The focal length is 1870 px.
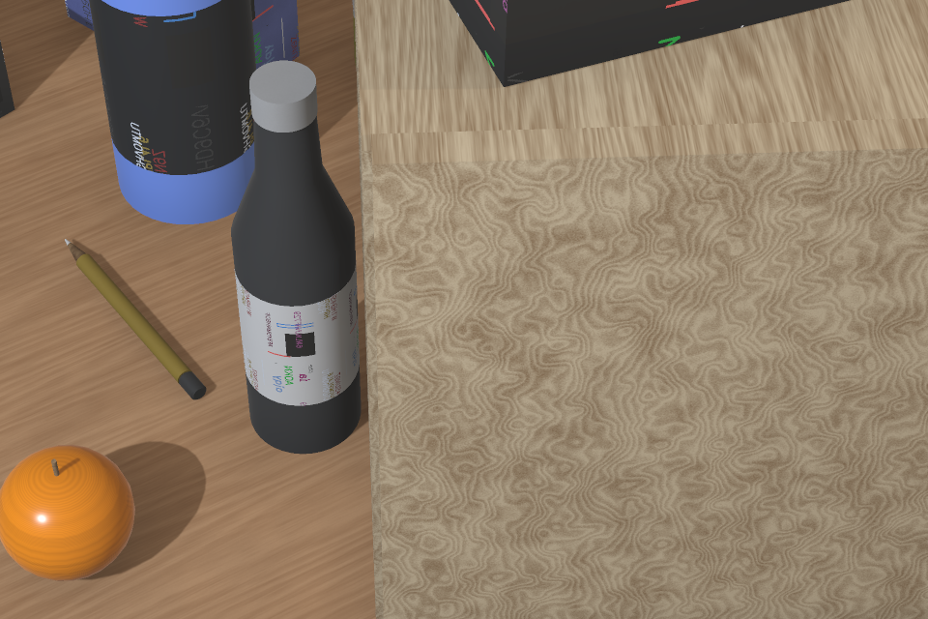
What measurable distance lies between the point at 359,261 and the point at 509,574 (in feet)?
0.933

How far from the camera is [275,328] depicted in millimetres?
917

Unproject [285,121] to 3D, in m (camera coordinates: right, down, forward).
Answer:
(-0.080, -0.084, 0.836)

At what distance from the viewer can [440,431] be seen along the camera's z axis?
0.777 metres

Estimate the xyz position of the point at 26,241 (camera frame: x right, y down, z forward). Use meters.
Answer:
(-0.256, -0.040, 1.091)

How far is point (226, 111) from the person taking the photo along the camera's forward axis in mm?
1053

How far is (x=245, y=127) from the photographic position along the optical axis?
1.076 meters

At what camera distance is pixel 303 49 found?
1.214 m

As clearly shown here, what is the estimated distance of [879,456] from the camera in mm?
809

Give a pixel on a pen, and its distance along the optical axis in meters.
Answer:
[138, 323], 1.036 meters

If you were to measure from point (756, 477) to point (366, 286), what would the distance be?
0.676 feet

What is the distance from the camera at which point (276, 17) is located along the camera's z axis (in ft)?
3.829

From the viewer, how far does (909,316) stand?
2.436 ft

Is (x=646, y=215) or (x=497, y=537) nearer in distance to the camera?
(x=646, y=215)

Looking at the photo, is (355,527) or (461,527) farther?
(355,527)

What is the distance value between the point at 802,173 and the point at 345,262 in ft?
0.944

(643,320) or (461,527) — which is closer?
(643,320)

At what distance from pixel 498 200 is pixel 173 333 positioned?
0.407 meters
